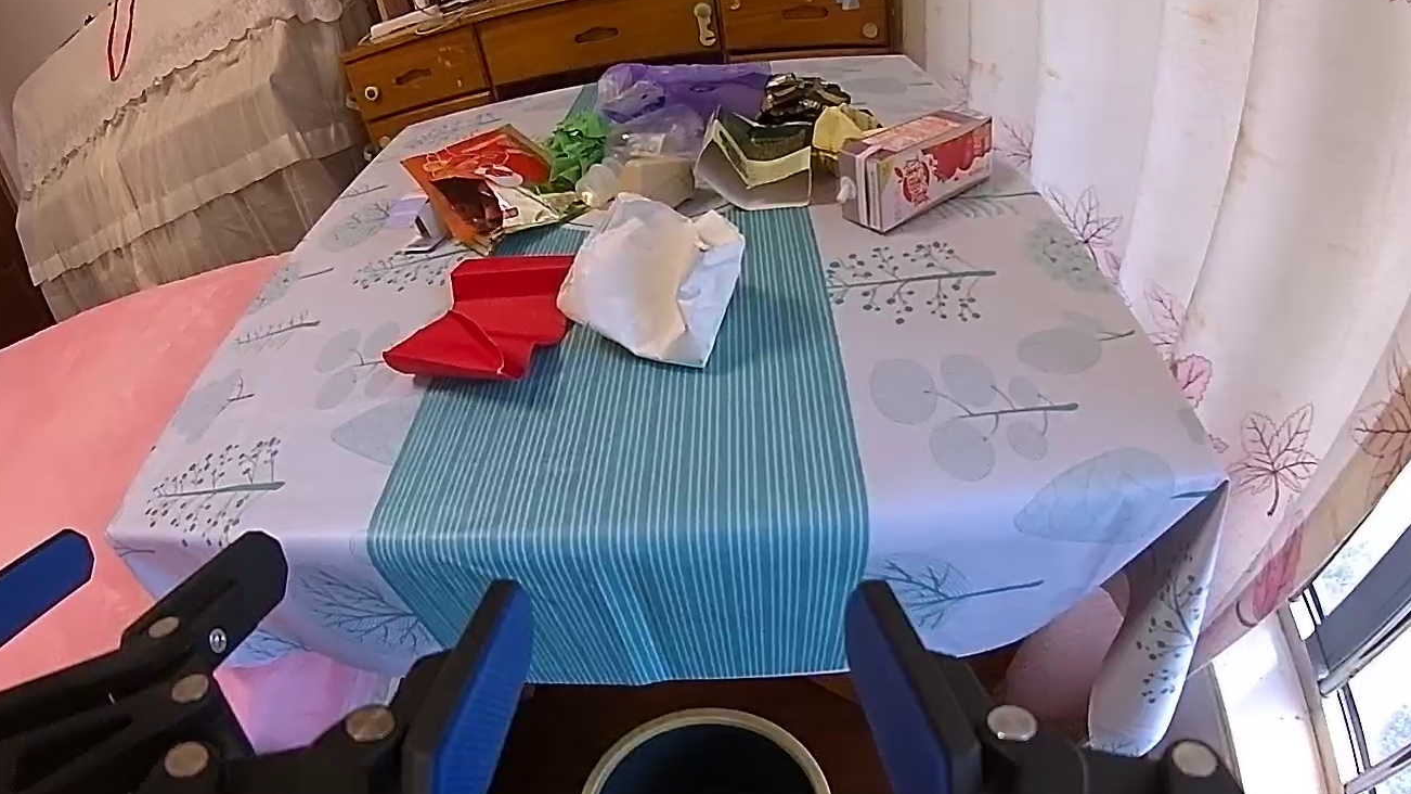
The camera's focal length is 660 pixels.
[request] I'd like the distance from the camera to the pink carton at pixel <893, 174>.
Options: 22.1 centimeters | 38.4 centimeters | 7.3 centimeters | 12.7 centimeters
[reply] 38.4 centimeters
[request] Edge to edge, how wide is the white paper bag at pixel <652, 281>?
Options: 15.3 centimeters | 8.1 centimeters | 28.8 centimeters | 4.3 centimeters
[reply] 8.1 centimeters
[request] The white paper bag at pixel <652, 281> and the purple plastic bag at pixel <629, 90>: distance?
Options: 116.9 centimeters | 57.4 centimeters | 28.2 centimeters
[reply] 28.2 centimeters
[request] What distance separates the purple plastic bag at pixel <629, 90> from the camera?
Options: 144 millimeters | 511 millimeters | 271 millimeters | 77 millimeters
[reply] 511 millimeters
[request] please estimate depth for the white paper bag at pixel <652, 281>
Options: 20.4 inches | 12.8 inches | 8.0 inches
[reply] 12.8 inches
